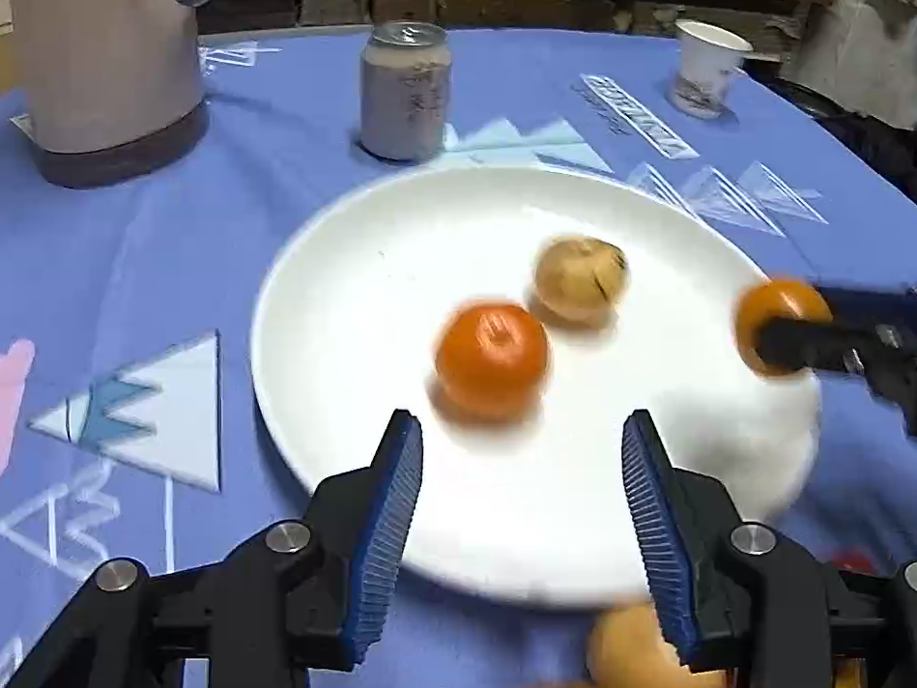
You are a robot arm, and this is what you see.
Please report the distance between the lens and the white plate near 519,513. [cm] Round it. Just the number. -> 22
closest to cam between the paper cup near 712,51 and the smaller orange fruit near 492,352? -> smaller orange fruit
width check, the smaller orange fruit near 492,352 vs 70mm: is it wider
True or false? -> false
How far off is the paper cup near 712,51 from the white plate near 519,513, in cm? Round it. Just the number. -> 47
